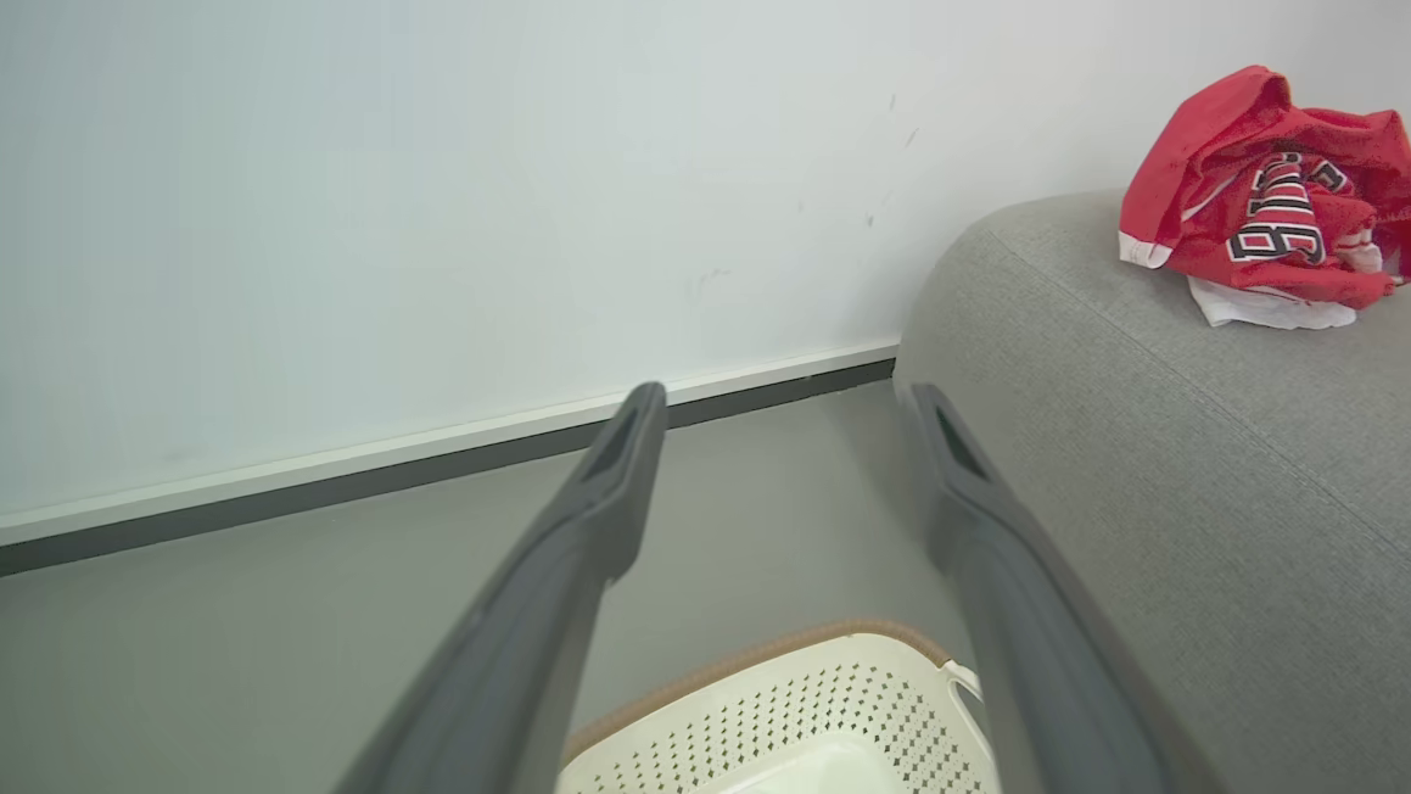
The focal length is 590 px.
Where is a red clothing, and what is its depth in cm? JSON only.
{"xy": [1284, 201], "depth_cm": 36.7}
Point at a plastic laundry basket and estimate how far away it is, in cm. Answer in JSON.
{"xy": [824, 716], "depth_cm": 47.1}
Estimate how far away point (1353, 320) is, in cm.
41.2
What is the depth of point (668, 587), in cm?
57.5
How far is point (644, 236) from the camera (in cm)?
55.9
